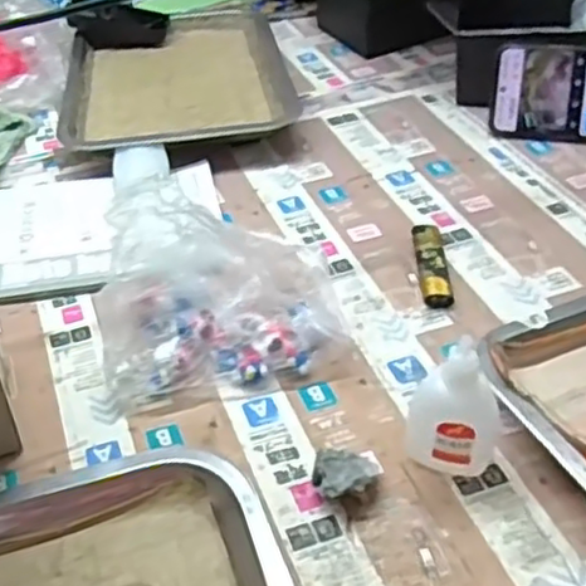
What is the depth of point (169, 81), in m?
0.79
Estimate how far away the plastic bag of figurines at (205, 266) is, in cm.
49.9
